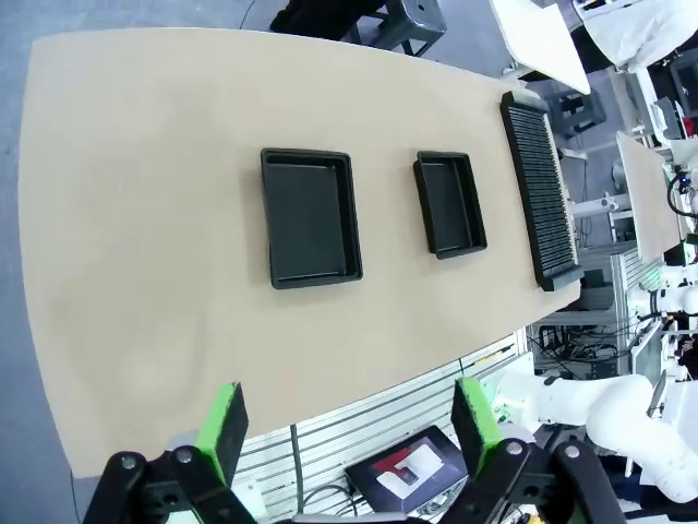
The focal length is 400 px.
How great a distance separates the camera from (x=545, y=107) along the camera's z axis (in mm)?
891

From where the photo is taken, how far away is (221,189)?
497mm

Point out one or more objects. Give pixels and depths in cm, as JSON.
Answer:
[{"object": "long black ribbed rack", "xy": [538, 188], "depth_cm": 86.2}, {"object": "slatted panel", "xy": [328, 439], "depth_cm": 70.2}, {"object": "small screen", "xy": [404, 472], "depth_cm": 71.5}, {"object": "table", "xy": [141, 218], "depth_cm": 43.9}]

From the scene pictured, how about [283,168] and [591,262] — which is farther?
[591,262]

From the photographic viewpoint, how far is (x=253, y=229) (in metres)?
0.518

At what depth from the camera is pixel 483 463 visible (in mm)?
98

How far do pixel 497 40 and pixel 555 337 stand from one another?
2.192m

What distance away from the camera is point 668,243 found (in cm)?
171.7

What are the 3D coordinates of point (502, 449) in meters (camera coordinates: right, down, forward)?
(0.043, 0.052, 0.098)

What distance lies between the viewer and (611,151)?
11.390 feet

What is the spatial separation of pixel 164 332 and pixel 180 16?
1466 millimetres

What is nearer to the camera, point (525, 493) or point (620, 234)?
point (525, 493)

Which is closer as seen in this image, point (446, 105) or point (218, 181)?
point (218, 181)

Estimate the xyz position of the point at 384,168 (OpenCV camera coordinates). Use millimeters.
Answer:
(58, -166, 644)

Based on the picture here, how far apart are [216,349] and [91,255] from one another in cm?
19.9

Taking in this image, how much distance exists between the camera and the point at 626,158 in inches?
55.97

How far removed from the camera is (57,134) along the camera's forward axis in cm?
37.8

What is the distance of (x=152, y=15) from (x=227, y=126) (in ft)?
4.114
